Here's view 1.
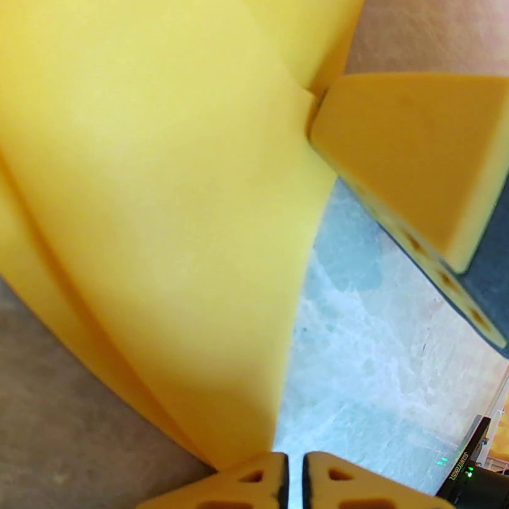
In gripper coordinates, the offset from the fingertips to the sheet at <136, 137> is 0.6 inches left, 2.8 inches up and 0.1 inches back.
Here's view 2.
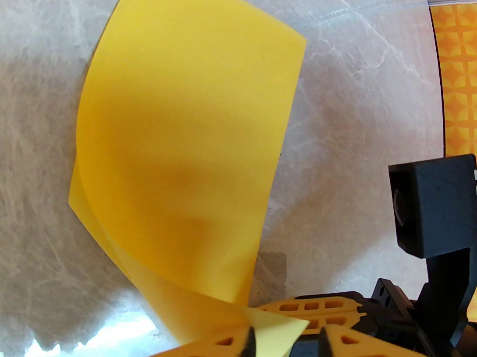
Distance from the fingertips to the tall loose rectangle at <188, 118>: 3.3 inches.
